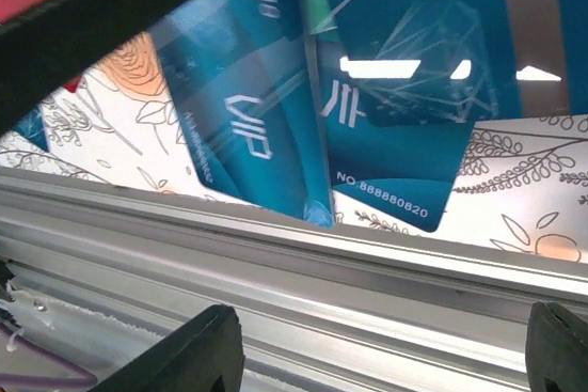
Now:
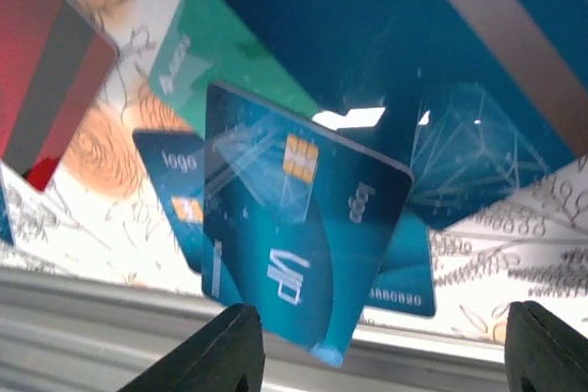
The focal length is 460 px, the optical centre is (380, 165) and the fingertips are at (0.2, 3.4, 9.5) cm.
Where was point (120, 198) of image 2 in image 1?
[151, 96]
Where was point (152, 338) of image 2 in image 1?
[180, 249]
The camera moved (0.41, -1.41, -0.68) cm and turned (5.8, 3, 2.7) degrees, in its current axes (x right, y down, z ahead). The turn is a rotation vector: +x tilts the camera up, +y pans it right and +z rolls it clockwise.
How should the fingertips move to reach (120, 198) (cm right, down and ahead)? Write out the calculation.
Same point in image 1: (151, 96)
Lens distortion: small
With the camera's turn undone = (151, 96) rotated by (-5.8, -3, -2.7) degrees = (120, 153)
Disparity in y = 153 - 198 = -45 px
Pixels from centre = 153 - 165 = -12 px
Depth = (focal length * move down - pixels from centre * move ahead) / disparity = (460 * (-1.41) - (-12) * (-0.68)) / (-45) = (-648.6 - 8.16) / (-45) = -656.76 / (-45) = 14.6 cm
Right of the camera ~ -8.4 cm
Down from the camera ~ 1.0 cm
From the fingertips = (right, down, depth) - fingertips = (-8.4, 1.0, 14.6) - (0.2, 3.4, 9.5) = (-8.6, -2.4, 5.1) cm
Between the fingers? no
